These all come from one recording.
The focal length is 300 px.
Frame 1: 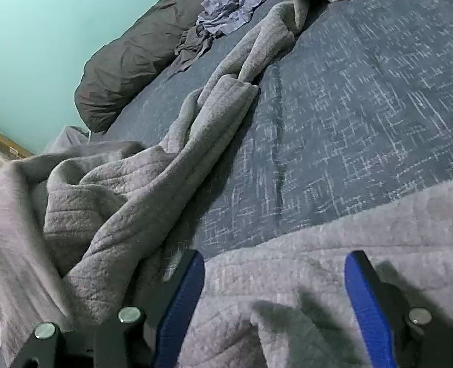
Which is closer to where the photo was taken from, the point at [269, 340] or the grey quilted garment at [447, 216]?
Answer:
grey quilted garment at [447, 216]
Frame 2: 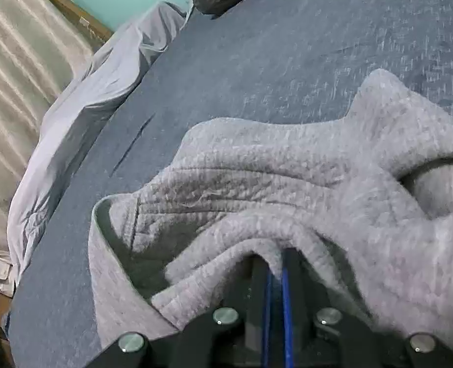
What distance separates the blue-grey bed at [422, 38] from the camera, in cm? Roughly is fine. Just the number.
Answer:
24
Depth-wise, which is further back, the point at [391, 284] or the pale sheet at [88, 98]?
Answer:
pale sheet at [88, 98]
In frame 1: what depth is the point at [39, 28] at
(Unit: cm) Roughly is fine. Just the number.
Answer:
116
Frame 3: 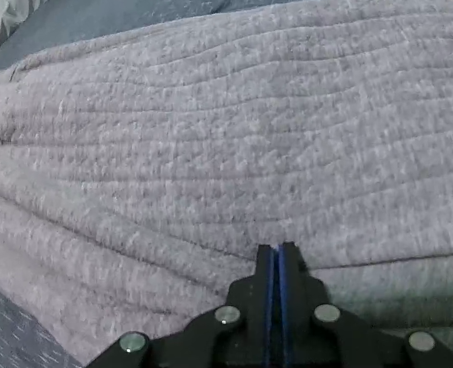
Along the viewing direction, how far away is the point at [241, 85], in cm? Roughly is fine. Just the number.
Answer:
14
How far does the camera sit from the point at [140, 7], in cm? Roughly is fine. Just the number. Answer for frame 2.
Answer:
132
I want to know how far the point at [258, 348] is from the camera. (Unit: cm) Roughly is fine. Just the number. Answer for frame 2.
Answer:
7
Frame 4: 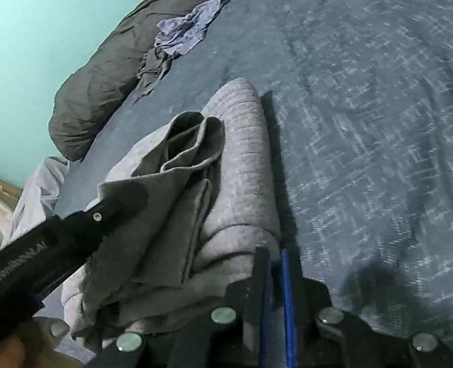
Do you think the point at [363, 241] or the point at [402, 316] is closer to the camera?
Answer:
point at [402, 316]
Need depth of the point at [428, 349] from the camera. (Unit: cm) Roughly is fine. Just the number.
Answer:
5
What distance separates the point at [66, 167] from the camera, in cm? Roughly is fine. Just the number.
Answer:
141
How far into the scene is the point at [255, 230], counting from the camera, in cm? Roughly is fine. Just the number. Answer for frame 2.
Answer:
14
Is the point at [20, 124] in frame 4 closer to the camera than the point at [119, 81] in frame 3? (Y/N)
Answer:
N
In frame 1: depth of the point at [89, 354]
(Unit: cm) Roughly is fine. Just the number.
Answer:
7
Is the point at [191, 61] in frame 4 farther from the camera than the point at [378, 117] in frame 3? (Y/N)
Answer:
Y
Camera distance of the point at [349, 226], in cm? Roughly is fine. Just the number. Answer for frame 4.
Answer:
16
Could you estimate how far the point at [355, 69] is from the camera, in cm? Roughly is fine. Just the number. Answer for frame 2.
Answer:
28
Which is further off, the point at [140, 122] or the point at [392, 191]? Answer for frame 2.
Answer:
point at [140, 122]
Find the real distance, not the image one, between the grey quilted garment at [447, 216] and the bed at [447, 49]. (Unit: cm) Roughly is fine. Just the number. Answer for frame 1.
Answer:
17
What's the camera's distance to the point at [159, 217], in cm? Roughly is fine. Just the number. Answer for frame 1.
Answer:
28
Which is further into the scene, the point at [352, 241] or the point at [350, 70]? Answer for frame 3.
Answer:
point at [350, 70]
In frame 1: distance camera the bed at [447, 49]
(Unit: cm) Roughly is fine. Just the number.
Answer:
17
